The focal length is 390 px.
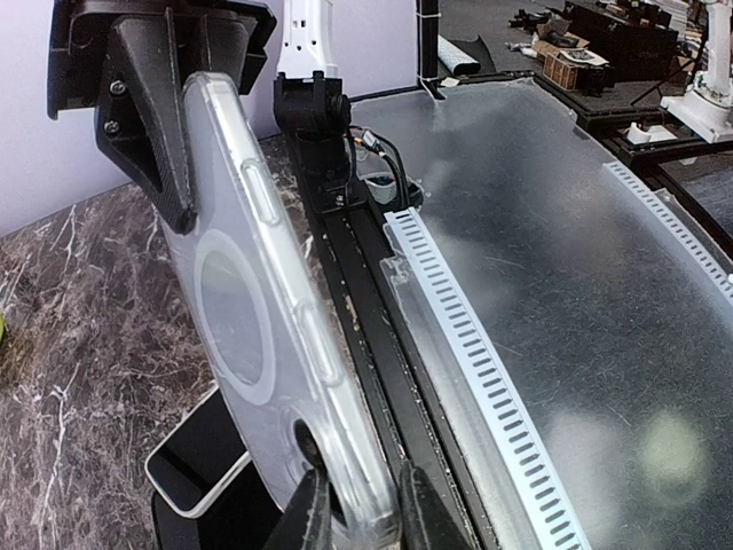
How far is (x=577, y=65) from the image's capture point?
7.344ft

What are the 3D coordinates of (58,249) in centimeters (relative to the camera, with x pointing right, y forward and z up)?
(-48.0, 50.7, 4.4)

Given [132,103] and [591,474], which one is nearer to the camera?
[132,103]

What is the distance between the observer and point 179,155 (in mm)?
112

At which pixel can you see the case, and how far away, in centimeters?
[265,332], 10.0 centimeters

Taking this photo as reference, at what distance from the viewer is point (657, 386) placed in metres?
0.295

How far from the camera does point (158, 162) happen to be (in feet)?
0.373

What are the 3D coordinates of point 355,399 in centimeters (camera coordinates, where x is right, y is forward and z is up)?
(0.0, 8.7, -2.8)

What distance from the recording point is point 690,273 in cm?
37.3

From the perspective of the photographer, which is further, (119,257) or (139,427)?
(119,257)

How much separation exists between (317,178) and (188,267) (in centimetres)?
39.4

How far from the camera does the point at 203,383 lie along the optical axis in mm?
351

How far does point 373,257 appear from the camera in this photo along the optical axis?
0.432m

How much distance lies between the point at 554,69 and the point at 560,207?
274.7cm

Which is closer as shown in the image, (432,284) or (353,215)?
(432,284)

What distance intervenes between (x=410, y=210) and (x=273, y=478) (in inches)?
15.54

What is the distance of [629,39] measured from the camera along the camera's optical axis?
2.239 metres

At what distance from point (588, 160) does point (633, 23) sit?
314.4cm
